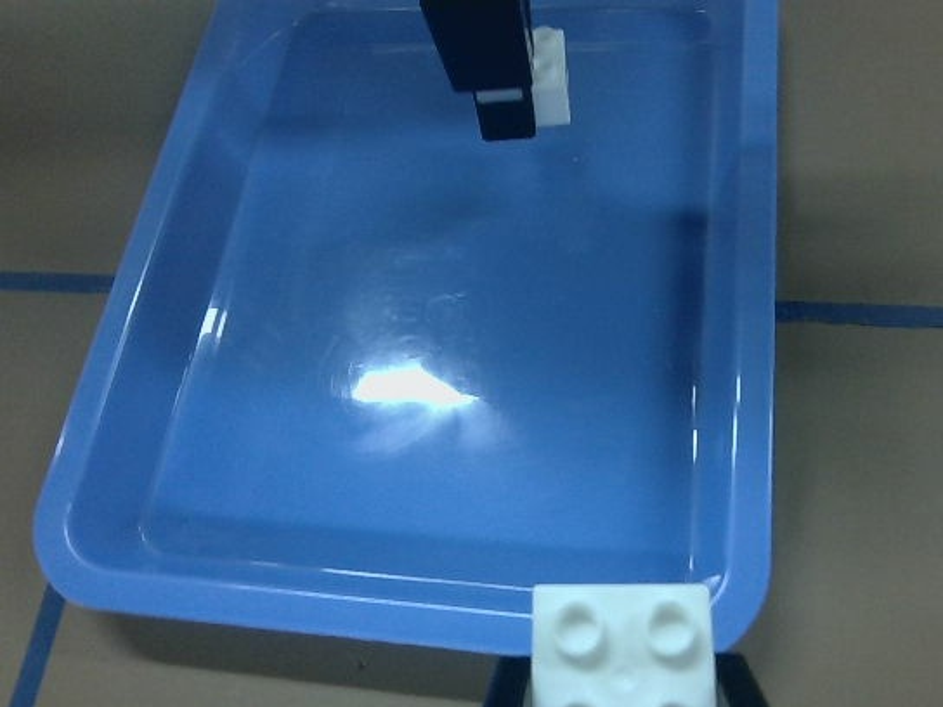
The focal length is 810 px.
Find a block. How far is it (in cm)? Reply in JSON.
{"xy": [621, 650], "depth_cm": 14.7}
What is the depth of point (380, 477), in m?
0.32
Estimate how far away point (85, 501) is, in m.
0.30
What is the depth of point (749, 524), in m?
0.26
